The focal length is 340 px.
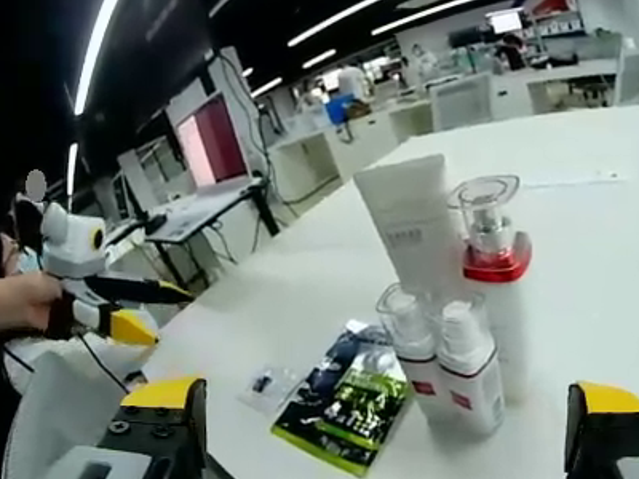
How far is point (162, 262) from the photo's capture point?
1846mm

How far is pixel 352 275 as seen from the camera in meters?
0.49

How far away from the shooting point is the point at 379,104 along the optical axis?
3.14m

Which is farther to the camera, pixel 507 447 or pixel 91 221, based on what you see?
pixel 91 221

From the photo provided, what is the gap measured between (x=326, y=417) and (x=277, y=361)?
0.408 ft

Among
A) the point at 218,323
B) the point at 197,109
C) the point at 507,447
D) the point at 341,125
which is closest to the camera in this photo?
the point at 507,447

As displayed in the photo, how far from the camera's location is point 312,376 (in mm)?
330

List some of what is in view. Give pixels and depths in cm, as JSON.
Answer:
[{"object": "red collar", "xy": [491, 270], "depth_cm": 16.4}, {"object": "packet", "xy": [350, 403], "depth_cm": 27.5}, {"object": "white tube", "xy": [411, 222], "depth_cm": 19.8}]

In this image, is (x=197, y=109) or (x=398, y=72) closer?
(x=197, y=109)

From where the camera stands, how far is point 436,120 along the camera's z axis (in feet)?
5.78

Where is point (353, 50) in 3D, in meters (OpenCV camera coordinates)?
(0.491, -3.224, 5.075)

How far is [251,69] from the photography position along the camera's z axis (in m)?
5.05

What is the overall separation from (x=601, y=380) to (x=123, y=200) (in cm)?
177.3

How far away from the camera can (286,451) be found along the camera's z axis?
0.841 ft

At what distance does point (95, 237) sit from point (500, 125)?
3.623ft

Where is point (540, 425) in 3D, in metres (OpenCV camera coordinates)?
(0.149, 0.135, 0.172)

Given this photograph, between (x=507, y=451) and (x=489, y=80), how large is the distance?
2098 millimetres

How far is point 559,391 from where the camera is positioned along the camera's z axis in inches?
7.30
